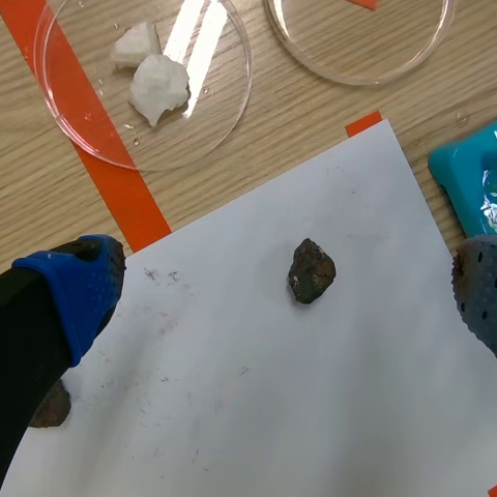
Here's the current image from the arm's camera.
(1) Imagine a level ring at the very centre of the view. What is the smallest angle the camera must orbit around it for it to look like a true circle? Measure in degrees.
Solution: approximately 7°
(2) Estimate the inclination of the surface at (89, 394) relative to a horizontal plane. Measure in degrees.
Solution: approximately 0°
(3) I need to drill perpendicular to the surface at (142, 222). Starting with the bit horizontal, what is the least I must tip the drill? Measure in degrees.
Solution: approximately 90°
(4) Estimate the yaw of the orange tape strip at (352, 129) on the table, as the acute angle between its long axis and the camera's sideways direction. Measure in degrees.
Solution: approximately 27°
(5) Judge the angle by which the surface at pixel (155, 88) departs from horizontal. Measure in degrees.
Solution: approximately 25°
